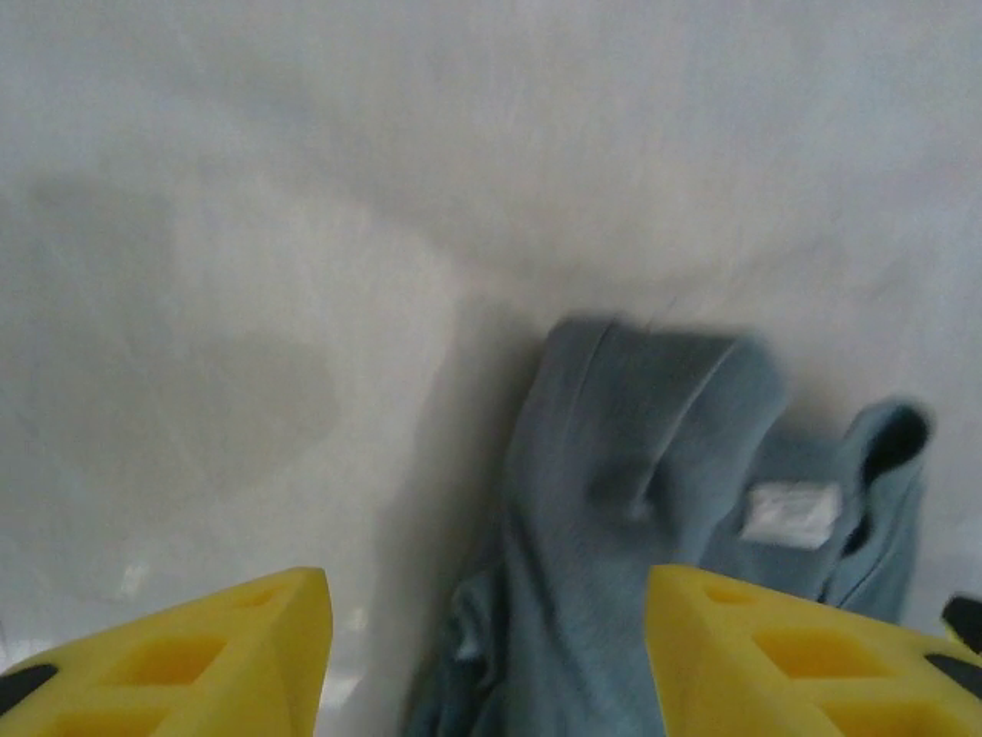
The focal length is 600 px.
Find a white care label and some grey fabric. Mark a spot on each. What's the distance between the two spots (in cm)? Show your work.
White care label: at (792, 525), depth ≈ 17.5 cm
Grey fabric: at (646, 430), depth ≈ 13.8 cm
Offset across the image ≈ 6.2 cm
Depth offset = 17.5 − 13.8 = 3.7 cm
Total distance = √(offset across the image² + depth offset²) = √(6.2² + 3.7²) = 7.2 cm
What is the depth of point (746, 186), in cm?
20.0
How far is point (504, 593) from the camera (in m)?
0.150
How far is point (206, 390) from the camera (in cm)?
12.0
